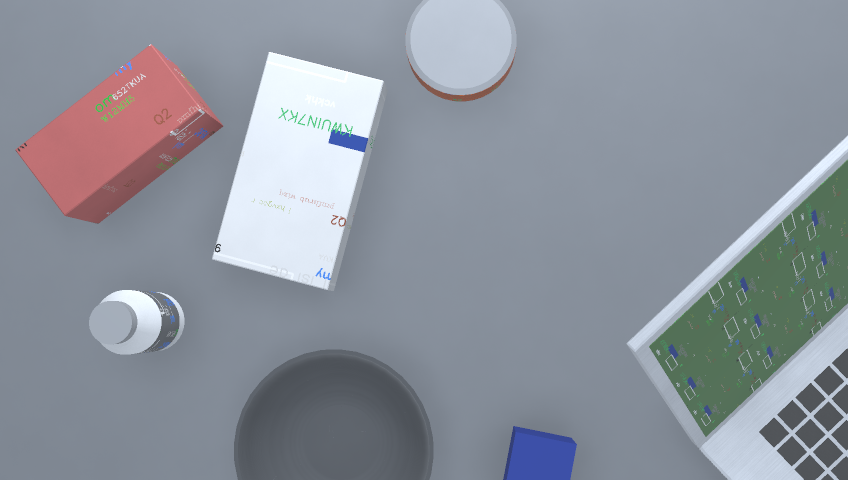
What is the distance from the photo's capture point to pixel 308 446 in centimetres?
87.4

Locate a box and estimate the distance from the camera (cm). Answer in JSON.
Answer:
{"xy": [119, 137], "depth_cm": 82.3}

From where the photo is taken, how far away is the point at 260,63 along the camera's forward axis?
89.9 centimetres

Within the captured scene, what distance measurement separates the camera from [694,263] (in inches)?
34.45

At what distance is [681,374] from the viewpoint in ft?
2.439

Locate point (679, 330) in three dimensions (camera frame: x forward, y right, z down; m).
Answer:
(0.698, 0.158, 0.056)

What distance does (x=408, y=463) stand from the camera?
2.807 ft

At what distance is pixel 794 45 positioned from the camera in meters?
0.883

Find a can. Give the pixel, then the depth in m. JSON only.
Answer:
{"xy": [461, 47], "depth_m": 0.858}

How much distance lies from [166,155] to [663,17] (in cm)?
40.1

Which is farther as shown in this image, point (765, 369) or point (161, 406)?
point (161, 406)

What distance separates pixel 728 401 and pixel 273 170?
1.240 ft

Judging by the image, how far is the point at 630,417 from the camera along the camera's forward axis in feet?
2.852

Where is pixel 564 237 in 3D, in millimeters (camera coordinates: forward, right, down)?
(880, 109, -2)

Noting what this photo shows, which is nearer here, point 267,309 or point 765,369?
point 765,369

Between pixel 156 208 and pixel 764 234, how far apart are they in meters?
0.468

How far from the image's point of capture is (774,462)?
2.791 feet

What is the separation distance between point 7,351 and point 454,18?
43.7 centimetres
